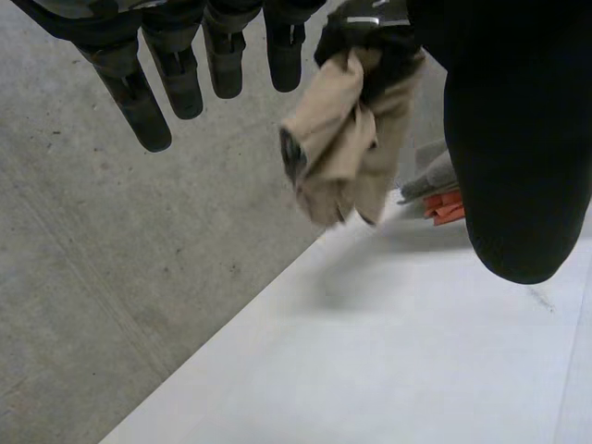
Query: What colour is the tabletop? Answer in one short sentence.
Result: The tabletop is white.
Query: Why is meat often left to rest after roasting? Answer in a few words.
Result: So it keeps its juices.
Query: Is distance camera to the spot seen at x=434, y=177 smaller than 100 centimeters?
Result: Yes.
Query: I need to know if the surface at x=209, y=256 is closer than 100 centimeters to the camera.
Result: Yes.
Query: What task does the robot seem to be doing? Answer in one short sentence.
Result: It seems to be picking up or moving pieces of fabric at a table.
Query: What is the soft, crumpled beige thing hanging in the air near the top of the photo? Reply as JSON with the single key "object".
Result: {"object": "cloth"}
